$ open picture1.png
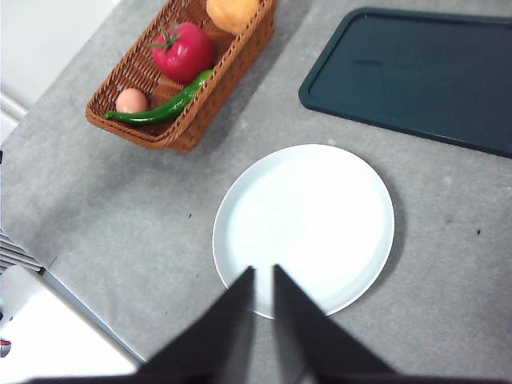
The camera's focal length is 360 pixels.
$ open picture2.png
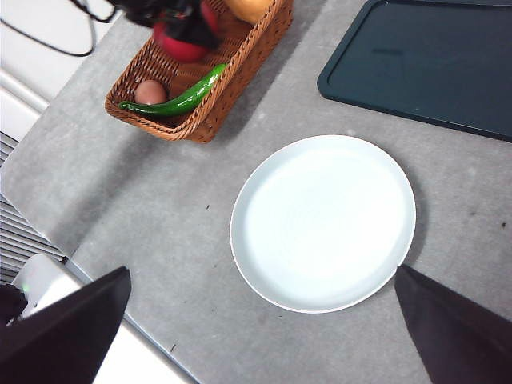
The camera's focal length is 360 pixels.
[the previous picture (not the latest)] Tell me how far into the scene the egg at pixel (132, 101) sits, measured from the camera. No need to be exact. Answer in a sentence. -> It's 540 mm away.
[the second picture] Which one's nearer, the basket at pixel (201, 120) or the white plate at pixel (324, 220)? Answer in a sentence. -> The white plate is nearer the lens.
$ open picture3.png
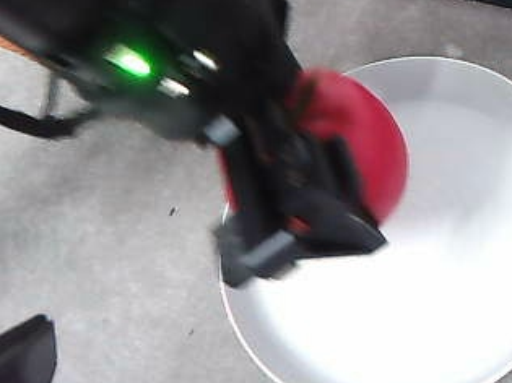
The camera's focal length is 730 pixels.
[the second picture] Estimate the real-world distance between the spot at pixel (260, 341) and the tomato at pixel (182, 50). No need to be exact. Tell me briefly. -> About 377 mm, straight-line.
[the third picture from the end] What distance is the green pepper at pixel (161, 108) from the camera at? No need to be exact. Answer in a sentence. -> The green pepper at pixel (161, 108) sits about 498 mm away.
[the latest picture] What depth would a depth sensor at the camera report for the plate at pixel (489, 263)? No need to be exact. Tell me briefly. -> 334 mm or so.
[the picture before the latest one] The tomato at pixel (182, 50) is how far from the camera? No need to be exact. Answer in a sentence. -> I'd say 486 mm.
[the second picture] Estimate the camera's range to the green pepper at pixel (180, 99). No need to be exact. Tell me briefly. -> About 498 mm.
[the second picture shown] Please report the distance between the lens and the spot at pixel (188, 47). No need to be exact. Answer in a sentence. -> Its depth is about 484 mm.
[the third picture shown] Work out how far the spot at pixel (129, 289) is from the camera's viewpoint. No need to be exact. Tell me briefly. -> About 436 mm.
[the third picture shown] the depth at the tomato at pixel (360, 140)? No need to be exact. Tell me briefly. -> Maybe 283 mm.
